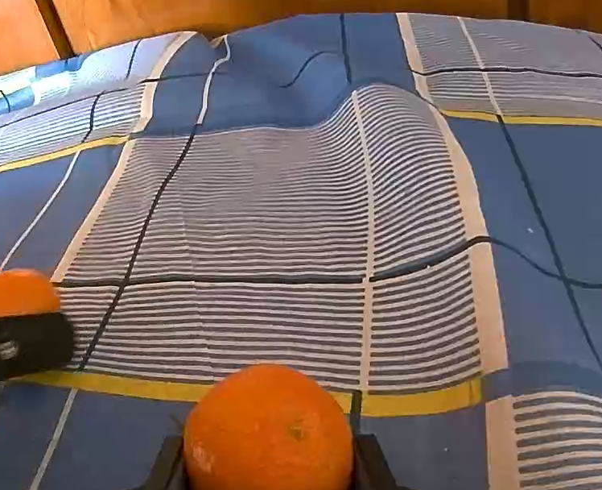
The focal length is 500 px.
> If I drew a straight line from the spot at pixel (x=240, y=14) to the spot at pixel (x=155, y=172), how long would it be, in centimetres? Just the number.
19.9
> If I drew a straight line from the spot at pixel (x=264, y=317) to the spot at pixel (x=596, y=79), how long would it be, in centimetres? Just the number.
23.7
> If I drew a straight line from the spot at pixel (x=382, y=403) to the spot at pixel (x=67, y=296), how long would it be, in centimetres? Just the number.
13.3
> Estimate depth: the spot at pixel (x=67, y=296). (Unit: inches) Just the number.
7.3
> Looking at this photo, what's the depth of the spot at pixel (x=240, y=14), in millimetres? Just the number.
367
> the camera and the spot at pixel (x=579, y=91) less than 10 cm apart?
No
